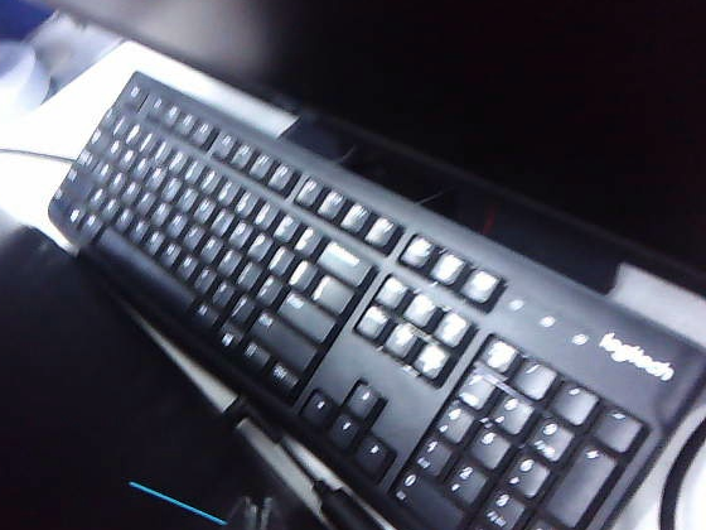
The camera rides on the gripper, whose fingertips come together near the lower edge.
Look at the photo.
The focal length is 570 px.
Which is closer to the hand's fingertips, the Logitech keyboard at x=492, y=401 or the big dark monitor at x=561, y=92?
The big dark monitor.
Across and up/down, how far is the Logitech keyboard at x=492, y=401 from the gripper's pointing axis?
Right 3.3 inches and down 3.6 inches.
